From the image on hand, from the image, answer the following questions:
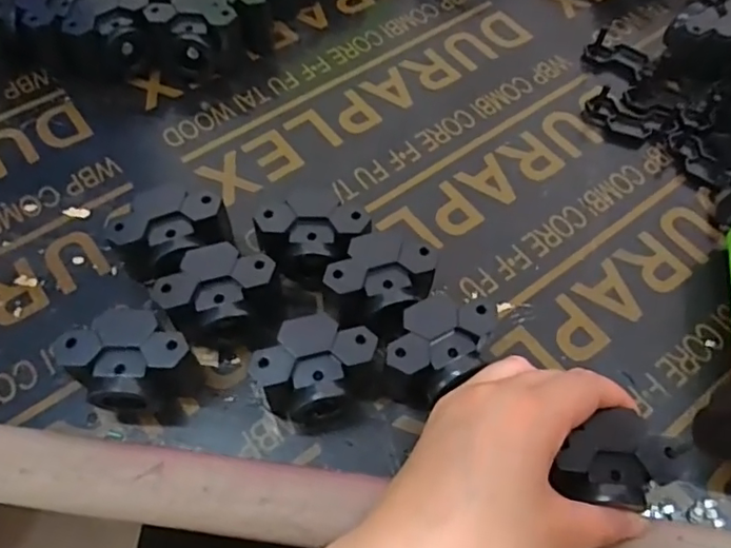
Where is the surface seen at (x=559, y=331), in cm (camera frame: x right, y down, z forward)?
(10.5, 3.1, 32.4)

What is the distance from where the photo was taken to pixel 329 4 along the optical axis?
0.45 m

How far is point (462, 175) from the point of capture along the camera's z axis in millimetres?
374

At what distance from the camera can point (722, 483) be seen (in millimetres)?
287

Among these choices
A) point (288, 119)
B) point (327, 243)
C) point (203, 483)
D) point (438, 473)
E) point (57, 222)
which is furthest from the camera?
point (288, 119)

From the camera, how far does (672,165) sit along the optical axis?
381 mm

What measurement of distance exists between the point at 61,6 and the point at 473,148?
278 millimetres

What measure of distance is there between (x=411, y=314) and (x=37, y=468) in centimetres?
18.2

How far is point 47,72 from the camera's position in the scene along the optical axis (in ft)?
1.33

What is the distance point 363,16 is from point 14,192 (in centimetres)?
26.9

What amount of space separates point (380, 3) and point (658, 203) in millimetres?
251

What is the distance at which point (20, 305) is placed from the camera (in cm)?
32.1

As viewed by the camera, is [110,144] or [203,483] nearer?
[203,483]

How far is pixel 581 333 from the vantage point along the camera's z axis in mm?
324

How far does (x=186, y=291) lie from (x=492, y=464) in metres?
0.16

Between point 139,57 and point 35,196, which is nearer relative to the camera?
point 35,196

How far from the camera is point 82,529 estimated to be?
926 mm

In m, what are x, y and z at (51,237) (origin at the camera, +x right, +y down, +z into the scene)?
(-0.180, -0.021, 0.344)

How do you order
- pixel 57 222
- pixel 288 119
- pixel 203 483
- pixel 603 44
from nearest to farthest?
pixel 203 483 < pixel 57 222 < pixel 288 119 < pixel 603 44

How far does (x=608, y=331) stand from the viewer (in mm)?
325

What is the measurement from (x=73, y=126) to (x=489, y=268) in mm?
275

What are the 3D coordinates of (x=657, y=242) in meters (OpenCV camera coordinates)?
(0.171, -0.018, 0.352)

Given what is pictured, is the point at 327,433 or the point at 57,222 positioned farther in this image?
the point at 57,222
